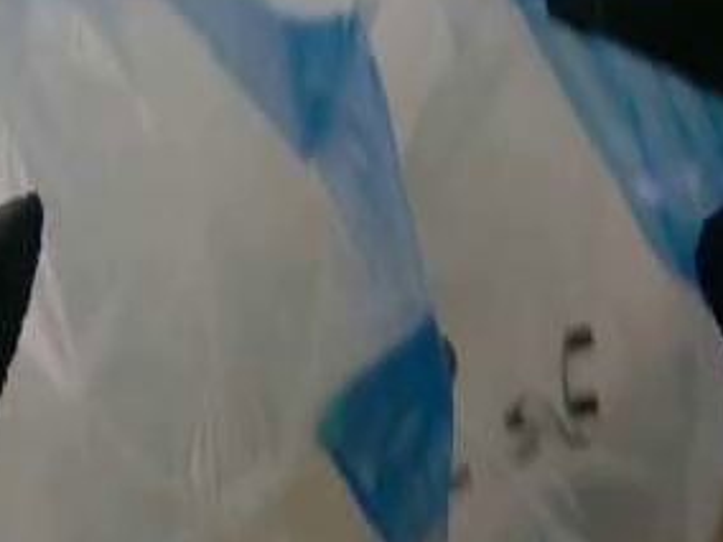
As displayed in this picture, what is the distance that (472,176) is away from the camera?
405 millimetres

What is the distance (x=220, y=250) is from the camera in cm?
33.9

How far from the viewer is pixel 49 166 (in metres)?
0.292

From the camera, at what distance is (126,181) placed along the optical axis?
0.310 metres

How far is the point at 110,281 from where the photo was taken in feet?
1.042

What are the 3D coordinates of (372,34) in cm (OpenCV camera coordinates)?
(0.5, -7.8, 36.1)

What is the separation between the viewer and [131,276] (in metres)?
0.322

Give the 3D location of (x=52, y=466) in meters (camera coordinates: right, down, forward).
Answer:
(-0.125, 0.059, 0.329)

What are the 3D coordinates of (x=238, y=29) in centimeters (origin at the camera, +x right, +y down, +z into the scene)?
(-4.8, -7.1, 31.7)

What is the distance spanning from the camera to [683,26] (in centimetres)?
16.2

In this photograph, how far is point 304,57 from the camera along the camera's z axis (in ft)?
1.116

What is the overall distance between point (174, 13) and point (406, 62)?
11.6 centimetres

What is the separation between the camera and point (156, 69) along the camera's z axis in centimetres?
30.4
